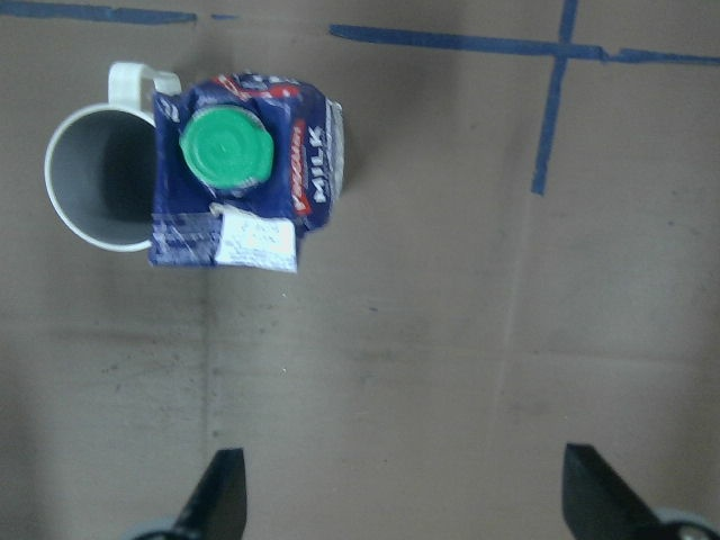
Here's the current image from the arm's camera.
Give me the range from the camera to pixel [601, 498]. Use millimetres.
~120 mm

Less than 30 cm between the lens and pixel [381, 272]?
no

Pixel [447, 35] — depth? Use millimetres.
~368 mm

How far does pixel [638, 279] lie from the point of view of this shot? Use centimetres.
~41.6 cm

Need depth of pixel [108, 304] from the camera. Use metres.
~0.417 m

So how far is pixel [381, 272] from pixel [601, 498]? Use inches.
~11.8 in

